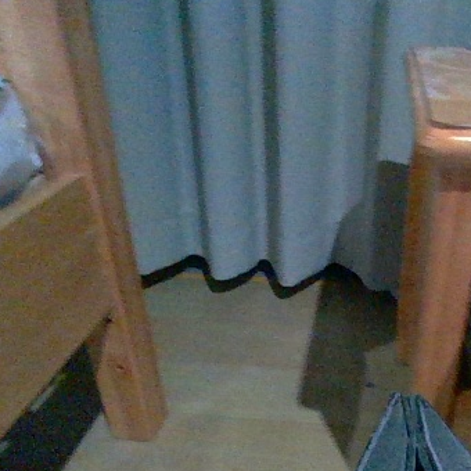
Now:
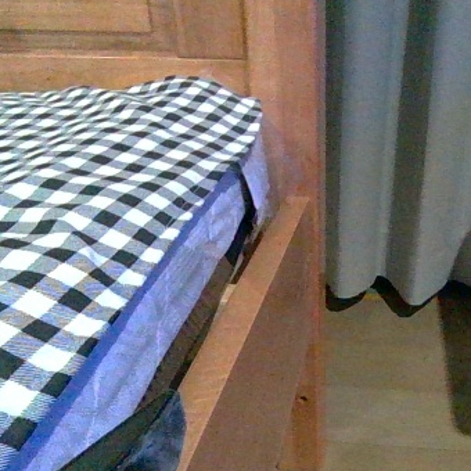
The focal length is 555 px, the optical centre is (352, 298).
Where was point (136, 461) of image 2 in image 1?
on the gripper
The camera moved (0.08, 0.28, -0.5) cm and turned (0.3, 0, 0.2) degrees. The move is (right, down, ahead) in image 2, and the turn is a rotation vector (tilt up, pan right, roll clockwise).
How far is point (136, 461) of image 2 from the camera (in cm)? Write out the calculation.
Same point in image 1: it moves with the camera, so can't triangulate
Depth ≈ 8.3 cm
